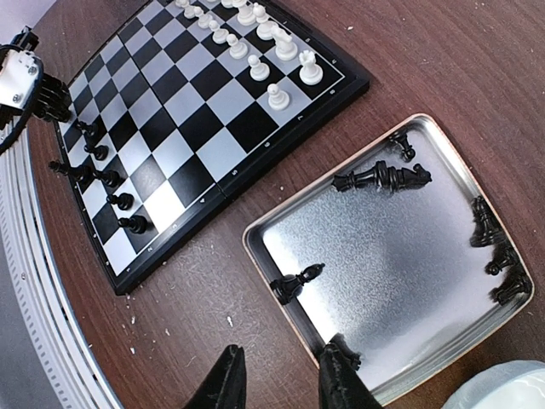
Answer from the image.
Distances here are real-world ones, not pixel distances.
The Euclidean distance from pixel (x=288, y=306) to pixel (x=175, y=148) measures 6.1 in.
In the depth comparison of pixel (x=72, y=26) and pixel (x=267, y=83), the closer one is pixel (x=267, y=83).
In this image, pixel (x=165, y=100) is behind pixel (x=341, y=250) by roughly 1.4 in.
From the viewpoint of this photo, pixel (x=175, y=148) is 9.0 in away.
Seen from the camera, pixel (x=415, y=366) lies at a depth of 7.0 in.
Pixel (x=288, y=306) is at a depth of 7.9 in.
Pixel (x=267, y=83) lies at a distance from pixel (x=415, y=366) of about 9.8 in.
